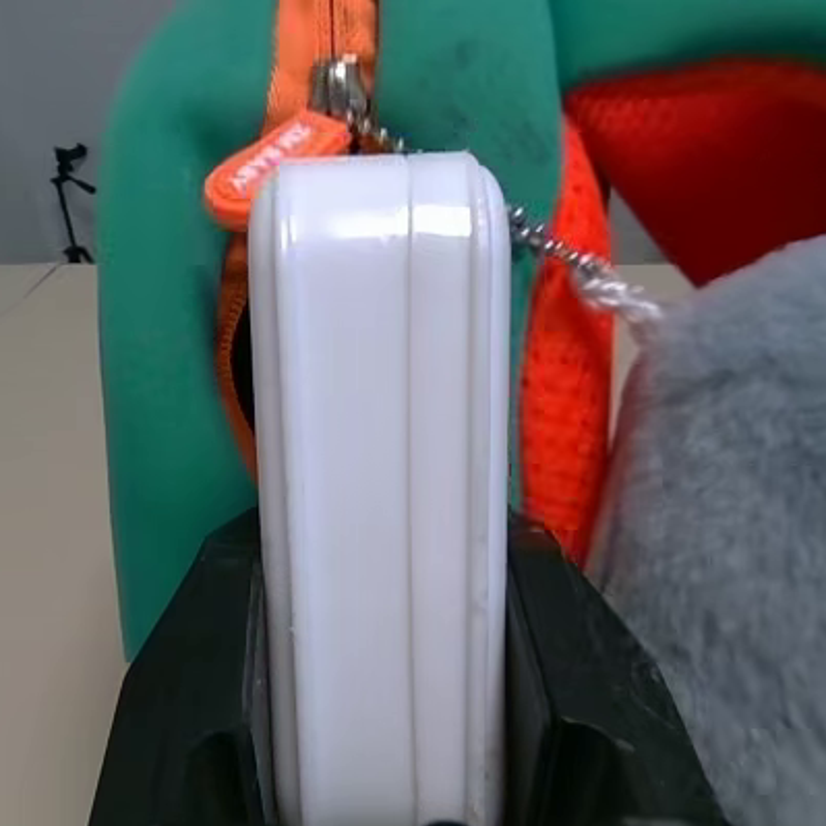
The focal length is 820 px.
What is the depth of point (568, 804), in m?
0.08
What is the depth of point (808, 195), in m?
0.14
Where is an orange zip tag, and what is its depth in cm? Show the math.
Pixel: (309, 135)
Edge pixels: (211, 214), (331, 118)
Span in pixels = √((331 − 211)² + (214 − 118)²) = 154 px
Physical span ≈ 2.4 cm
Depth = focal length × physical span / span in pixels = 820 × 2.4 / 154 = 12.8 cm
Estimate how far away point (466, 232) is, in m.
0.08
